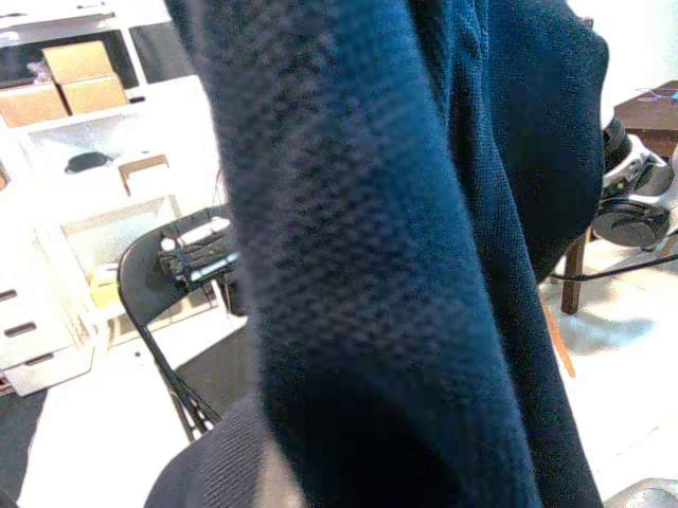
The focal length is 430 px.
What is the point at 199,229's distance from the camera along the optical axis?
43.94 inches

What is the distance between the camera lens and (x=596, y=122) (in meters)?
0.11

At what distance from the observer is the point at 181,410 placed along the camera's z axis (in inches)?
39.66

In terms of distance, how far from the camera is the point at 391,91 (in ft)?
0.17

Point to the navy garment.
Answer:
(404, 265)

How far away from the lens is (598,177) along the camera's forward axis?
11.6 centimetres

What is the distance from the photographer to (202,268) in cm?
106.8

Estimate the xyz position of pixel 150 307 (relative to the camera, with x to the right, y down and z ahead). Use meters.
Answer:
(-0.429, 0.129, 0.991)

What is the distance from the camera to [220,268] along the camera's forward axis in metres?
1.11

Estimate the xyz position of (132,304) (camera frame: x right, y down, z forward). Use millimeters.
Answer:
(-457, 119, 963)

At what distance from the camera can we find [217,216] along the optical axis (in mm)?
1161
